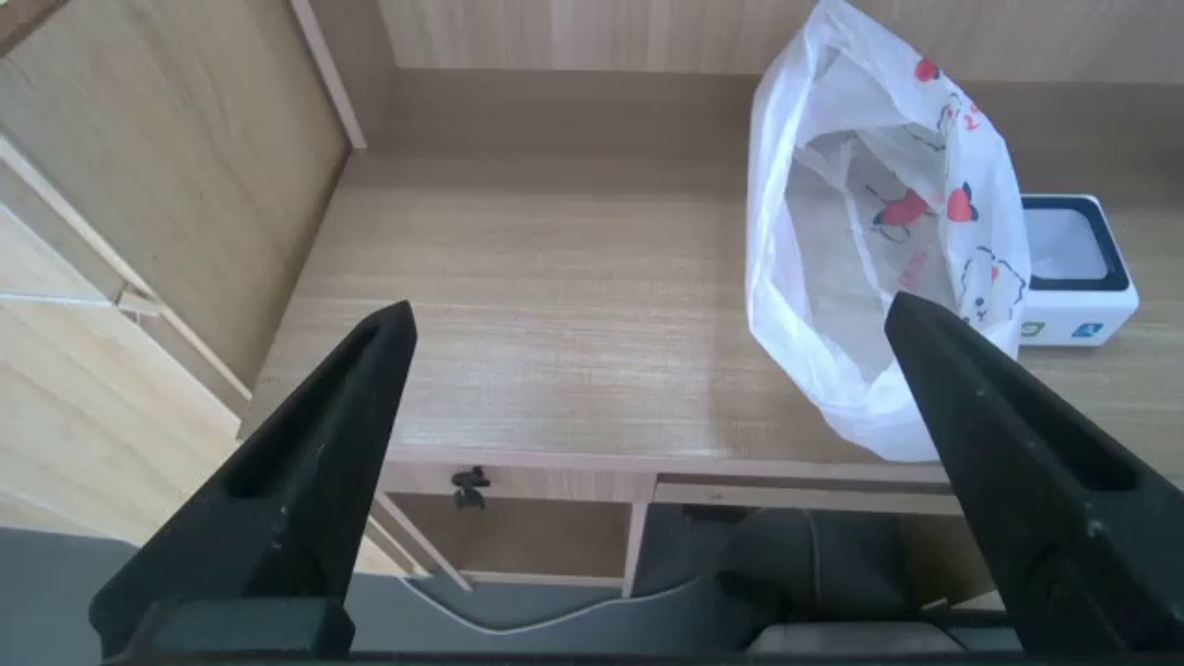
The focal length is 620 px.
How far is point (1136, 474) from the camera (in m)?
0.079
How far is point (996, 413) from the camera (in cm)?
9.1
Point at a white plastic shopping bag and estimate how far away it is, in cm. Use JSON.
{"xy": [885, 211], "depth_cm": 57.5}
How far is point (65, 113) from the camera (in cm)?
33.6
